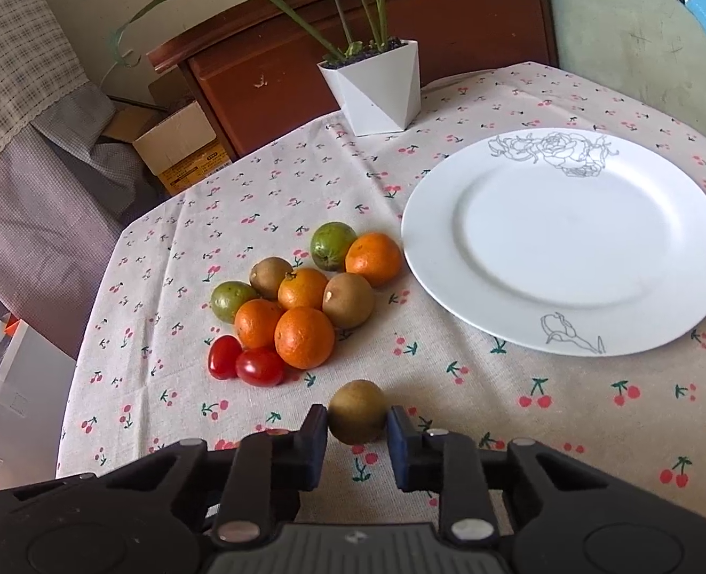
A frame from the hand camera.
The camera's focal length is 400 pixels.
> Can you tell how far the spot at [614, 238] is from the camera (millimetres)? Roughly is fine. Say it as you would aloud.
one hundred ninety-three millimetres
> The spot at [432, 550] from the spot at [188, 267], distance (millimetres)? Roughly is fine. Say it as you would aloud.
three hundred sixteen millimetres
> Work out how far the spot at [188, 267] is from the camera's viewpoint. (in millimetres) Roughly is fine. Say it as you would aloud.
three hundred twenty millimetres
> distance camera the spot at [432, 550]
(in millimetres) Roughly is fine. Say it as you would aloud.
forty-nine millimetres
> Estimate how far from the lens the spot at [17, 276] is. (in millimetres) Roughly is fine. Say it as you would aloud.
four hundred forty-nine millimetres
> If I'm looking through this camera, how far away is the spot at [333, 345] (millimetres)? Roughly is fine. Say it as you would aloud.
two hundred one millimetres
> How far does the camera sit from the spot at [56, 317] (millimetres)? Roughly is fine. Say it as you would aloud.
five hundred five millimetres
